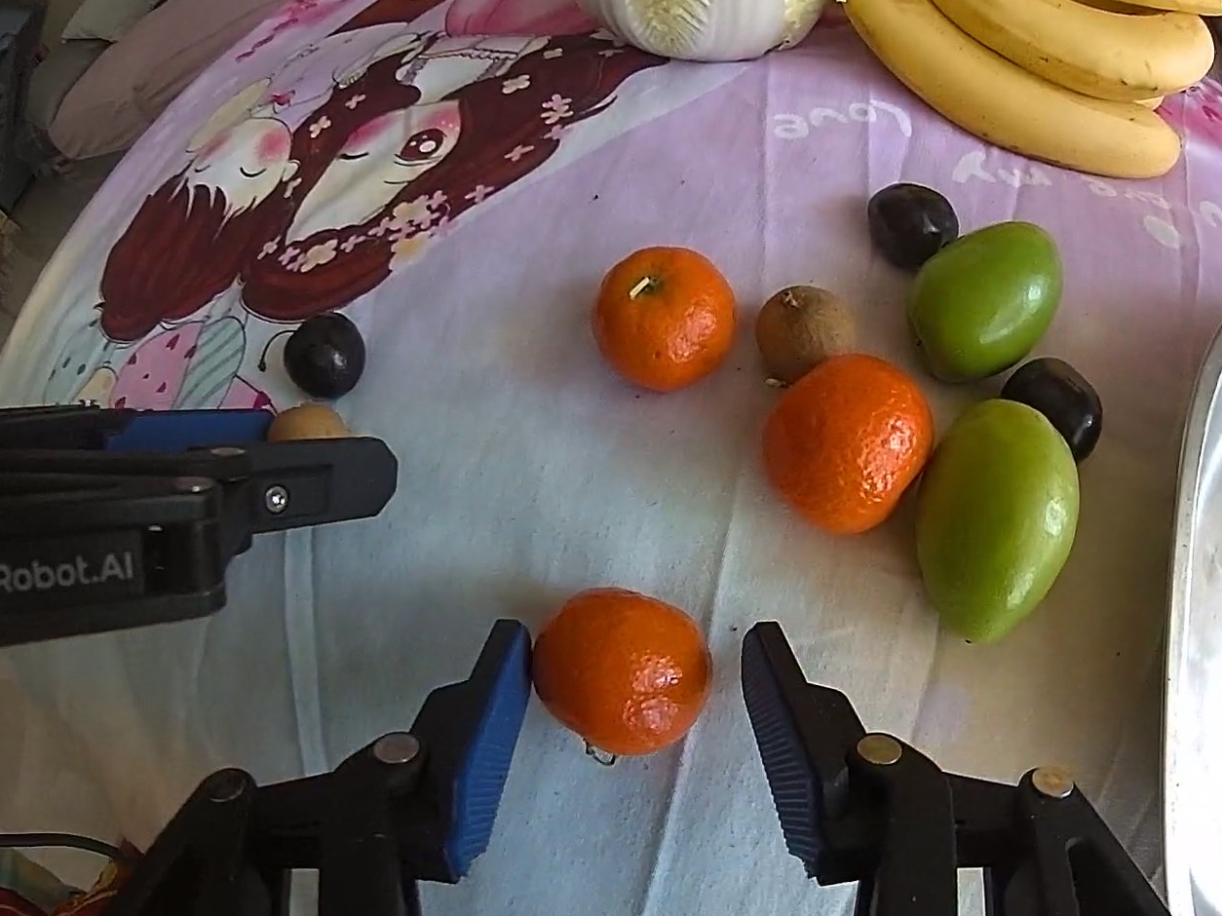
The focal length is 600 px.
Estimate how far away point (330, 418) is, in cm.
16.0
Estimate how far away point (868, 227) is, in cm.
16.3
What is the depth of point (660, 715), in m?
0.11
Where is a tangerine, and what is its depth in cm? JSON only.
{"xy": [623, 671], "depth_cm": 10.8}
